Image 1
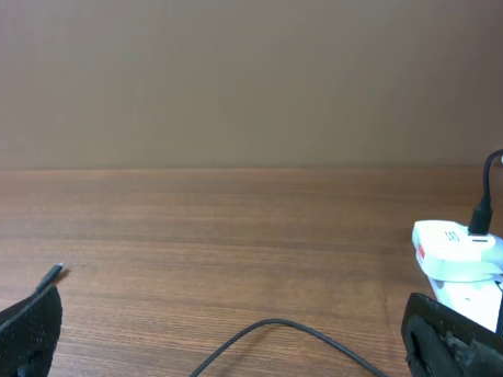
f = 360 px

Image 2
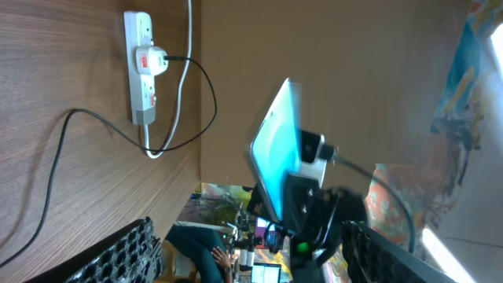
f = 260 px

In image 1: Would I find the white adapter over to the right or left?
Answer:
Right
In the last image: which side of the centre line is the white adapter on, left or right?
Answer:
Left
